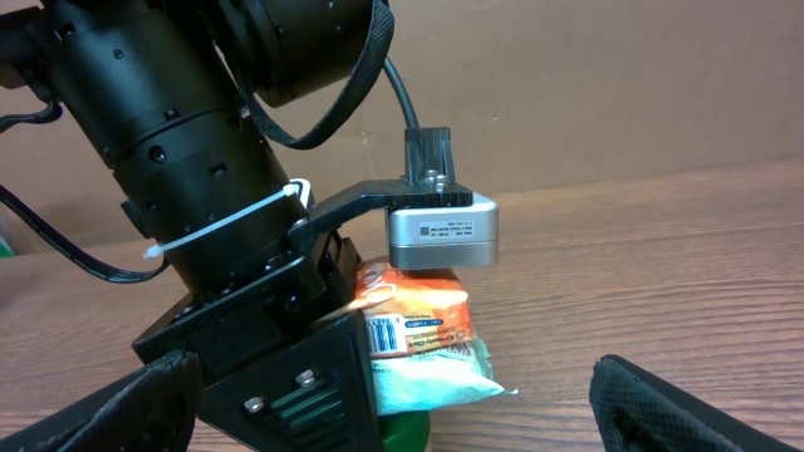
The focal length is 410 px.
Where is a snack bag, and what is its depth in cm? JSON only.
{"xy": [415, 306], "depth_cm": 15.2}
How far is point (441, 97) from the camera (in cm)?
56.5
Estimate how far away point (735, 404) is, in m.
0.26
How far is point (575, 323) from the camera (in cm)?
34.6
